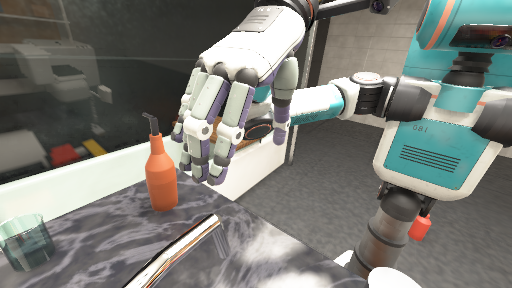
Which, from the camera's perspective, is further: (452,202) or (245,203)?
(452,202)

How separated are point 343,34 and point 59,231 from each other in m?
5.193

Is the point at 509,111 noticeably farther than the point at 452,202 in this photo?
No

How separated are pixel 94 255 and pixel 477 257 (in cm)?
245.1

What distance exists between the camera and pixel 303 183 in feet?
7.553

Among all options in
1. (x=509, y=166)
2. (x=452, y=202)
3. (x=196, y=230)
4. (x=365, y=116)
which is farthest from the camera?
(x=365, y=116)

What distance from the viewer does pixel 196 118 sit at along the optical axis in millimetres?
149

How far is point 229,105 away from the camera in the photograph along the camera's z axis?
151mm

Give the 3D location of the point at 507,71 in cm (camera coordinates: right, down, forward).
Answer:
(57.3, -16.5, 46.2)

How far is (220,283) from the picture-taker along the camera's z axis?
43.3 cm

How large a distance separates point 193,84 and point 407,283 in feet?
1.444

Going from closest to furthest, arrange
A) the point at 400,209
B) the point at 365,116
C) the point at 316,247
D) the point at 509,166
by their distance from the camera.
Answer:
the point at 400,209 < the point at 316,247 < the point at 509,166 < the point at 365,116

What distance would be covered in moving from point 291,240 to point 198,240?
383mm

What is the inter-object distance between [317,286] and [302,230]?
4.375ft

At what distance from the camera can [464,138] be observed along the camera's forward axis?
1.519ft

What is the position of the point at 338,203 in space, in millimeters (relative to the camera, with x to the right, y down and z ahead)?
(827, 597, 2033)

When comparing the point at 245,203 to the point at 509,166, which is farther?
the point at 509,166

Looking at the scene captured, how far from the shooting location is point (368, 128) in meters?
4.335

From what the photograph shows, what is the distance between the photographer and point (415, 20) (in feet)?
11.934

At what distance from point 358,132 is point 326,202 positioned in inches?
100.55

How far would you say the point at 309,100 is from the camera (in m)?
0.508

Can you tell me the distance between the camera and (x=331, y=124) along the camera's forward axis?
4.391m

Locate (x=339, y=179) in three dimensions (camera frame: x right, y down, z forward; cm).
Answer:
(100.3, 42.6, 243.5)
